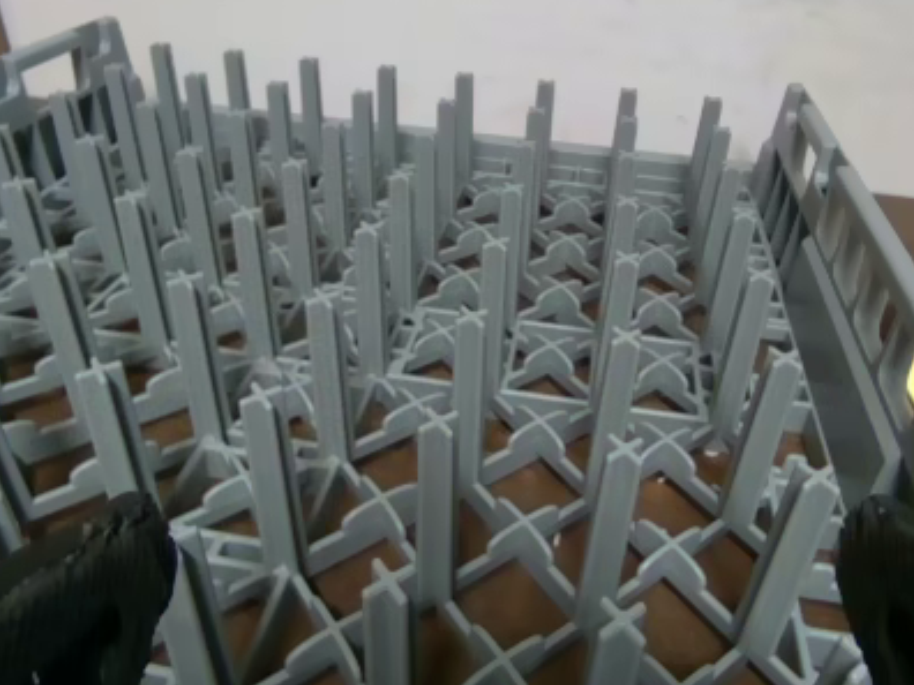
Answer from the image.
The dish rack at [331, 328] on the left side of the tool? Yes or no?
yes
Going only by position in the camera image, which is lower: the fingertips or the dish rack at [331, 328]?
the fingertips
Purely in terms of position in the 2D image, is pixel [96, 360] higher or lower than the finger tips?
higher
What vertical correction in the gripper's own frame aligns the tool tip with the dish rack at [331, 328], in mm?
down by 63 mm
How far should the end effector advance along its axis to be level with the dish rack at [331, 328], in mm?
161 mm
